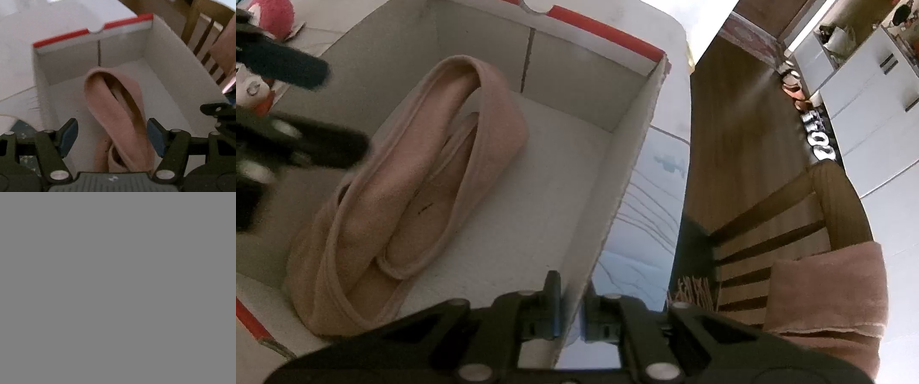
Q1. depth of the box at (174, 53)
A1. The distance from the camera to the box at (174, 53) is 10.6in.

Q2. what depth is the pink cloth at (115, 111) at
A2. The pink cloth at (115, 111) sits 9.2in from the camera.

Q3. Could you estimate how far the spot at (194, 101) is from the camera?
A3. The spot at (194, 101) has a depth from the camera of 10.4in.

Q4. Find the depth of the spot at (130, 107).
A4. The distance between the lens and the spot at (130, 107) is 10.0in.

Q5. Which is the far one, the spot at (201, 4) or the spot at (118, 42)?
A5. Between the spot at (118, 42) and the spot at (201, 4), the one that lies farther from the camera is the spot at (201, 4).

